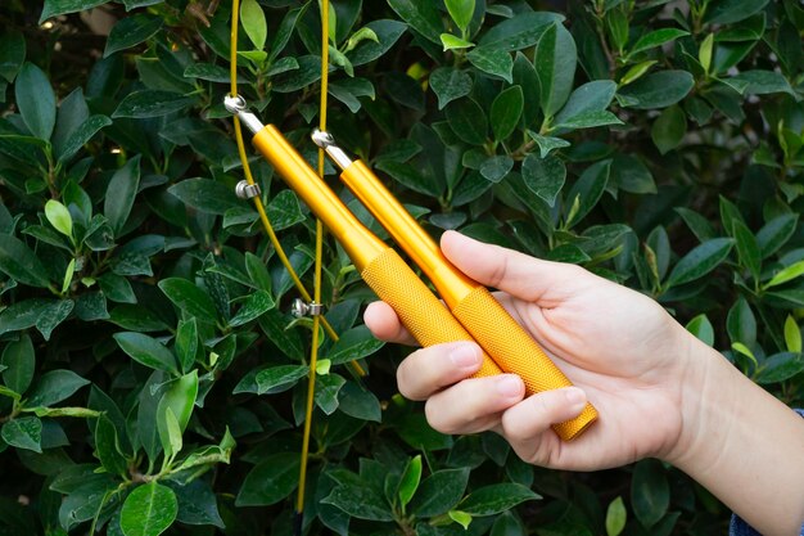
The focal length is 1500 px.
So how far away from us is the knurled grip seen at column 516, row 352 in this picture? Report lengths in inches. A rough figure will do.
Roughly 26 in from the viewpoint.
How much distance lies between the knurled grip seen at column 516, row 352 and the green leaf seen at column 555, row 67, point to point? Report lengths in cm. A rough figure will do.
I'd say 17 cm.
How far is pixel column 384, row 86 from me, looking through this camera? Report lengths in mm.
Somewhere near 791 mm.
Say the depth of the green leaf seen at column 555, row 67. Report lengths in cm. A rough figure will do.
Somewhere near 75 cm.
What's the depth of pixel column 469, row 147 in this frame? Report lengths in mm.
Somewhere near 777 mm.
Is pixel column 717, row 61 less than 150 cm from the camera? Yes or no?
yes
